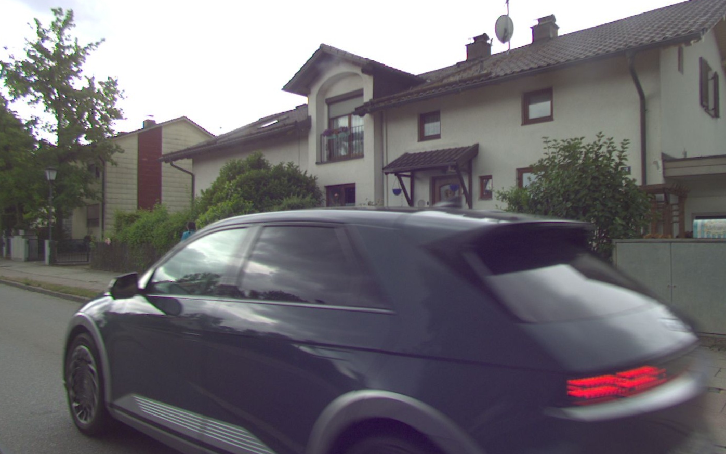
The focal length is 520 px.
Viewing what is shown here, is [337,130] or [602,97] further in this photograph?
[337,130]

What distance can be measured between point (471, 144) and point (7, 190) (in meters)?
24.1

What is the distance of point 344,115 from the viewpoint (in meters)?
16.8

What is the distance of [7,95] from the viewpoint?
2679 centimetres

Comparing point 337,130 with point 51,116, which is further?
point 51,116

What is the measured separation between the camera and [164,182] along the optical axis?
33.4 metres

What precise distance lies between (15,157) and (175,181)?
874 centimetres

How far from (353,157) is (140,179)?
2082 centimetres

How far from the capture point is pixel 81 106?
28305mm

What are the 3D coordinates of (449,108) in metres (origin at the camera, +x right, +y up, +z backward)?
(2.31, 3.07, -13.76)

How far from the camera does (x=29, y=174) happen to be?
26907 mm

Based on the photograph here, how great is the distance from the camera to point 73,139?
27.3 m

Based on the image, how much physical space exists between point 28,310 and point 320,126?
32.4ft

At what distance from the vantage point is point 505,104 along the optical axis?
1257 cm

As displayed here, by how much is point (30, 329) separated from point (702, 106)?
49.9ft

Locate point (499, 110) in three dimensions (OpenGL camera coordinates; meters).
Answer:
(3.40, 2.80, -12.71)

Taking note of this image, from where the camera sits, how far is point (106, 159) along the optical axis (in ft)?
95.2

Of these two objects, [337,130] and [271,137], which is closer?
[337,130]

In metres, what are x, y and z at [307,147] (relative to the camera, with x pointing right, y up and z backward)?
(-1.82, 2.59, -17.37)

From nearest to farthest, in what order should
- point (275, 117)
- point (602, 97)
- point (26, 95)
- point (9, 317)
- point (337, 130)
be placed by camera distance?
point (9, 317) < point (602, 97) < point (337, 130) < point (275, 117) < point (26, 95)

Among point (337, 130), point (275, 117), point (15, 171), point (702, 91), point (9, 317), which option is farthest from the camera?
point (15, 171)

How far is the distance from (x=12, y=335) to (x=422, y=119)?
10.7m

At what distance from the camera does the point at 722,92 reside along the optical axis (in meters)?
14.8
